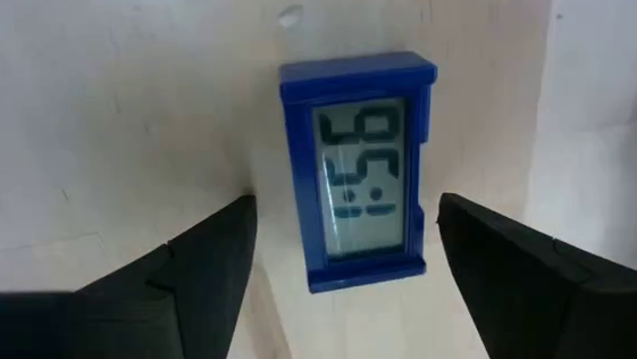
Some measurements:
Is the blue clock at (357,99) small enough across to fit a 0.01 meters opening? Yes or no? No.
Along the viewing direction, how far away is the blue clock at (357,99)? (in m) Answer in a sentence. Measured from the camera, the blue clock at (357,99) is 0.086 meters away.
